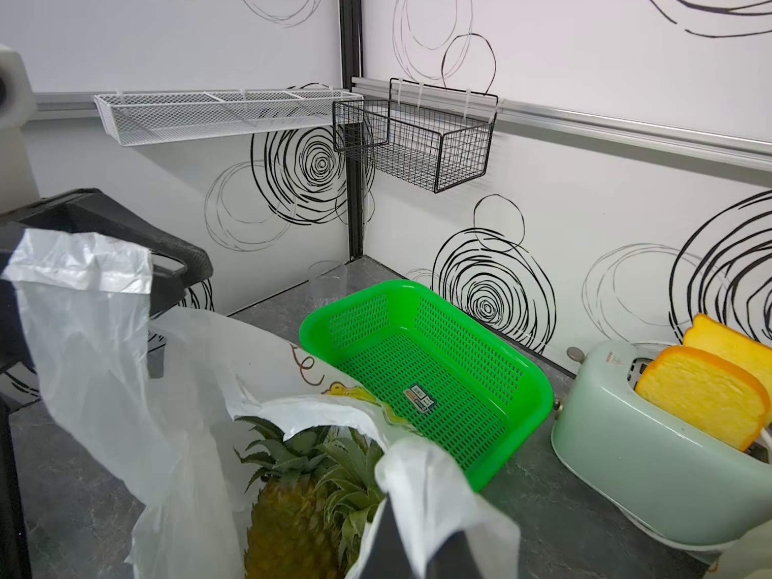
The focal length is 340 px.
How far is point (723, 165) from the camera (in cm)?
45.8
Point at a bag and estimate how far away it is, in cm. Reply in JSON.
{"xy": [98, 298], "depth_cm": 15.4}
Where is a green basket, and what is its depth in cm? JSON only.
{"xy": [436, 366], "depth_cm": 64.3}
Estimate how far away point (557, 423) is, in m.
0.501
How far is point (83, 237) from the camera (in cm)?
14.9
